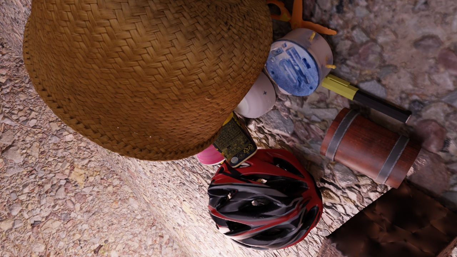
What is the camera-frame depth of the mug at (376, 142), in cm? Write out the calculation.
Edges: (329, 127), (410, 169)
True span parallel to the image plane: about 13.4 cm
Span in pixels = sqrt((410 - 329)^2 + (169 - 127)^2) = 91 px
Focal length: about 330 px
Depth = focal length * true span / span in pixels = 330 * 13.4 / 91 = 48.6 cm
